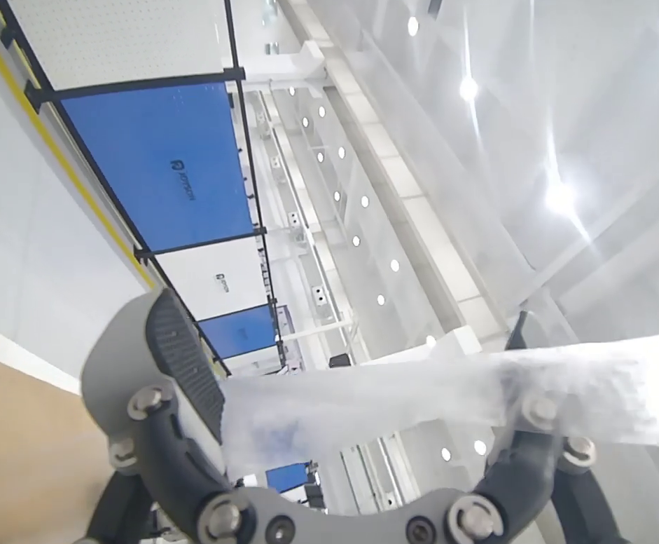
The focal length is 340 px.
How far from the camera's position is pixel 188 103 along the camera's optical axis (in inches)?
85.77

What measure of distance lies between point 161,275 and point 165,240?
51.5 centimetres

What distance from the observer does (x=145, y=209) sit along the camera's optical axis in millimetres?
2726

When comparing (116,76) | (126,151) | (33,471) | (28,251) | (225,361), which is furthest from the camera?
(225,361)

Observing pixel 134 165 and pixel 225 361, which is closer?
pixel 134 165

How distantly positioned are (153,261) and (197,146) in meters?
1.312

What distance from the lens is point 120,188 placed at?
2.510 meters

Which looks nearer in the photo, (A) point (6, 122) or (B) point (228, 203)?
(A) point (6, 122)

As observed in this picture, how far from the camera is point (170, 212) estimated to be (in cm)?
283.0

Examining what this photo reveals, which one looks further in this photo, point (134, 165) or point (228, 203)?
point (228, 203)

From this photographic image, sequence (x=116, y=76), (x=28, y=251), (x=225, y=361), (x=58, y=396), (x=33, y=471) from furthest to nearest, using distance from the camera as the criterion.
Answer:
(x=225, y=361) > (x=116, y=76) > (x=28, y=251) > (x=58, y=396) > (x=33, y=471)

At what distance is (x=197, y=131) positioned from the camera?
7.693 ft

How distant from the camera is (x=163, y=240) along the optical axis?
119.75 inches

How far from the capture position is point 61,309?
1799mm

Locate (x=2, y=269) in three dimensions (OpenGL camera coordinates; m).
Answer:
(-1.385, 0.012, -1.435)

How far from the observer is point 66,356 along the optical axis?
1751 millimetres

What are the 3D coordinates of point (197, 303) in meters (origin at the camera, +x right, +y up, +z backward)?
(-1.532, -0.363, -3.955)

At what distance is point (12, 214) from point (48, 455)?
1871 mm

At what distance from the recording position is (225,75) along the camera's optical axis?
2.110 m

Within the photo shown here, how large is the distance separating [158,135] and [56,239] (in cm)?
89.8

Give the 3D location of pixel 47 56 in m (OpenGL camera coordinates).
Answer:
(-1.444, 1.099, -1.759)

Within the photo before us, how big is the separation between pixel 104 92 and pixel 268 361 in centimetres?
485.2

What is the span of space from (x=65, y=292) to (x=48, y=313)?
22.3 cm
